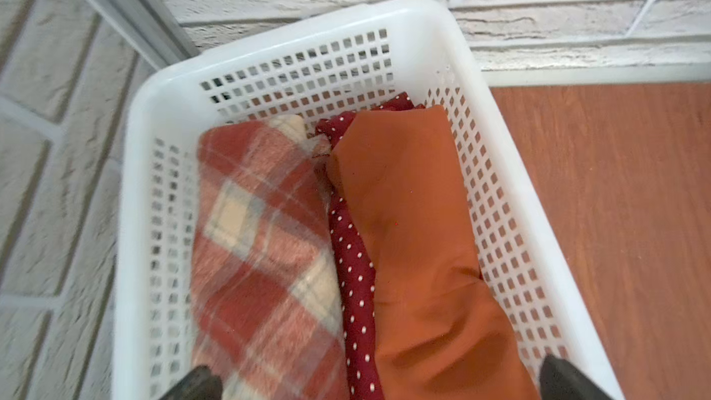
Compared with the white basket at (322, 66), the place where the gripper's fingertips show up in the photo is lower.
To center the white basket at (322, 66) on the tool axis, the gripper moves 56 millimetres left and 36 millimetres up.
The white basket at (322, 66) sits 262 millimetres from the gripper's fingertips.
